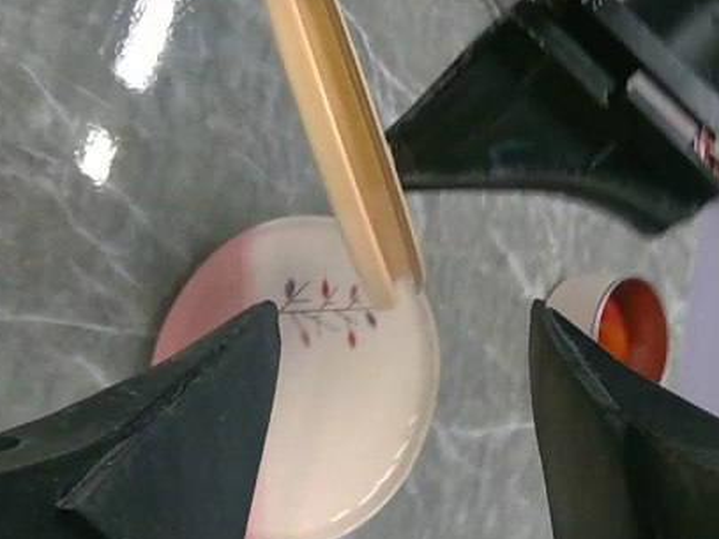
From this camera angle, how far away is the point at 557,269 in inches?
24.11

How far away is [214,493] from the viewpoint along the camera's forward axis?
11.0cm

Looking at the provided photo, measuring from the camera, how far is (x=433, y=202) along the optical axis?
0.528m

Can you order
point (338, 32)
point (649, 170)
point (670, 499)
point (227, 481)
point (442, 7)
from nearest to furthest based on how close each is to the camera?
point (670, 499), point (227, 481), point (338, 32), point (649, 170), point (442, 7)

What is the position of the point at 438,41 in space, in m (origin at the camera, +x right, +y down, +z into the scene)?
(0.062, -0.178, 0.530)

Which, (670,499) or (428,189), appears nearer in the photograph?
(670,499)

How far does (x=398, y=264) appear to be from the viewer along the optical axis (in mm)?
190

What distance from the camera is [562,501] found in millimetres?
108

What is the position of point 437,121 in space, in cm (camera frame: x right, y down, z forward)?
(2.9, -5.5, 25.5)

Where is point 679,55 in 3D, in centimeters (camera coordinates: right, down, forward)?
(11.3, -7.6, 23.3)

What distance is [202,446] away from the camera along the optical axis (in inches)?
4.07

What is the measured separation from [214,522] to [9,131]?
317 mm

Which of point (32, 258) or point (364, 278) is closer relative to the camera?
point (364, 278)

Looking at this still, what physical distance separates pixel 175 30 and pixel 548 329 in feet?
1.168

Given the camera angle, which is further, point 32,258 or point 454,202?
point 454,202

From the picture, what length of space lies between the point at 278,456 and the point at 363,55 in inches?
10.90

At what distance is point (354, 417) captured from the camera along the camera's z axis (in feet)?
1.563

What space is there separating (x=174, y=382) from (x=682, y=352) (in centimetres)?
74.6

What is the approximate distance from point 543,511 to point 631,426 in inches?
22.34

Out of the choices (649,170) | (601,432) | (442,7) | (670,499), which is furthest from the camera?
(442,7)

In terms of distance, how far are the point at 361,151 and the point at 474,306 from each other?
39.4 centimetres

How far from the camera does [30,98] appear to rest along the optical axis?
0.370 m

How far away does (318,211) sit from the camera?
1.538 feet
